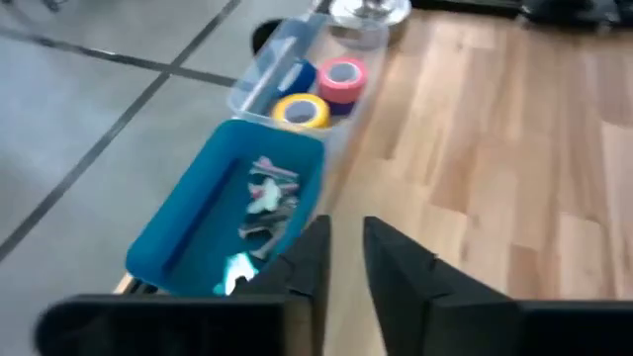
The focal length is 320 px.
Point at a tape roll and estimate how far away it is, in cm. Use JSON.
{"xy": [302, 109], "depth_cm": 38.0}
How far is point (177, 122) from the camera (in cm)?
171.6
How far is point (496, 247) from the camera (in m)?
0.316
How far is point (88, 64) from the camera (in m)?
2.127
